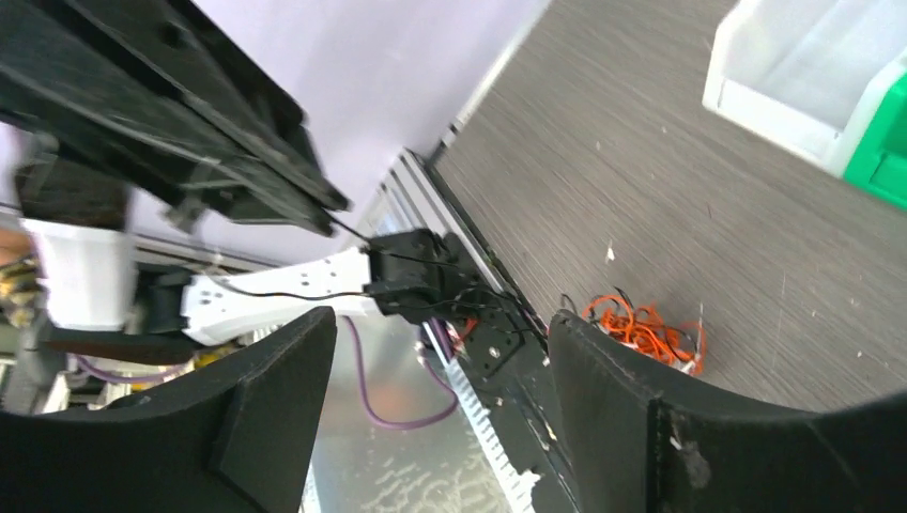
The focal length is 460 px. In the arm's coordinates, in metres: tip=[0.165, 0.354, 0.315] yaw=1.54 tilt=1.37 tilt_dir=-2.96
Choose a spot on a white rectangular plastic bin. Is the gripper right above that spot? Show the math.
White rectangular plastic bin: at (808, 66)
Where the gripper would land: (735, 398)
Offset right in the image ≈ 0.110 m
Offset up in the image ≈ 0.238 m
Image right, in the arm's axes = (cos(yaw), sin(yaw)) = (cos(1.54), sin(1.54)) = (0.031, 1.000)
Image up, in the arm's axes = (-sin(yaw), cos(yaw)) = (-1.000, 0.031)
Move = offset right × image right + offset up × image up = 0.110 × (0.031, 1.000) + 0.238 × (-1.000, 0.031) = (-0.235, 0.117) m
Goal = tip + move = (0.165, 0.354) + (-0.235, 0.117) = (-0.070, 0.471) m
Distance to move = √((-0.235)² + 0.117²) = 0.263 m
Lined up (within 0.02 m)? 0.263 ≥ 0.02, so no
